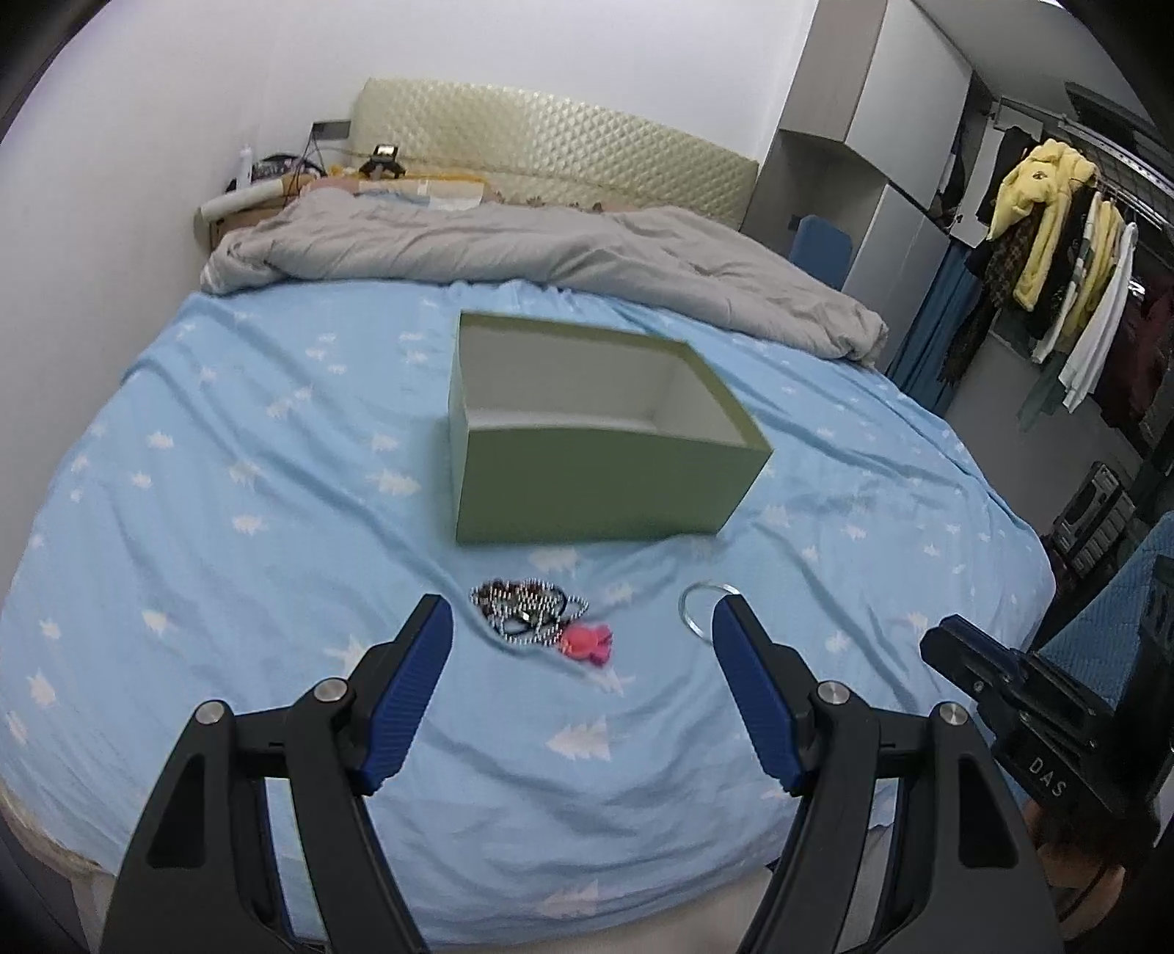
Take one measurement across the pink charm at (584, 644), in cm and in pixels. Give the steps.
Real size ≈ 3.4 cm
Edges: (558, 642), (610, 646)
Size in the image = √((610 - 558)² + (646 - 642)²) = 52 px
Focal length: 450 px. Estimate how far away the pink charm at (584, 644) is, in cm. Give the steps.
Distance = focal length · real size / size in the image = 450 · 3.4 / 52 = 29.4 cm
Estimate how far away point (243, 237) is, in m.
0.528
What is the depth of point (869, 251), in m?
1.547
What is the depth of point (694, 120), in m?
1.452
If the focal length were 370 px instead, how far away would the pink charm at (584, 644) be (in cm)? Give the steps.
Distance = focal length · real size / size in the image = 370 · 3.4 / 52 = 24.2 cm
